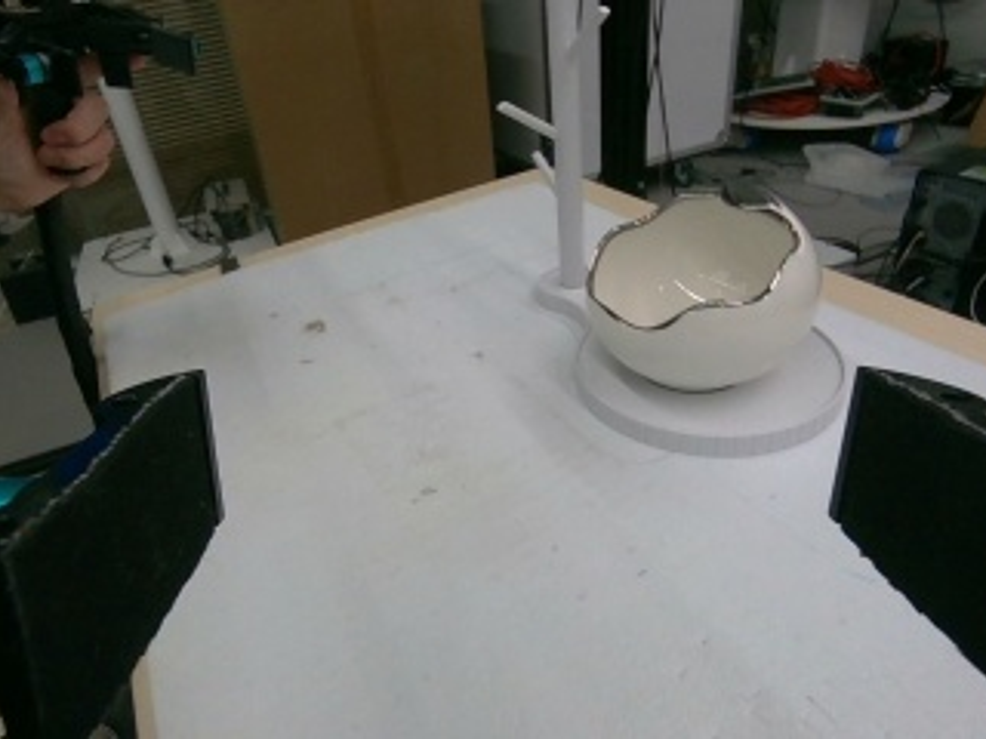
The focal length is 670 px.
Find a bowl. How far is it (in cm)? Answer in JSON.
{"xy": [704, 272], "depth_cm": 43.3}
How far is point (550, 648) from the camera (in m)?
0.29
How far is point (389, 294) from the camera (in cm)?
60.2
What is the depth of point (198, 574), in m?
0.35
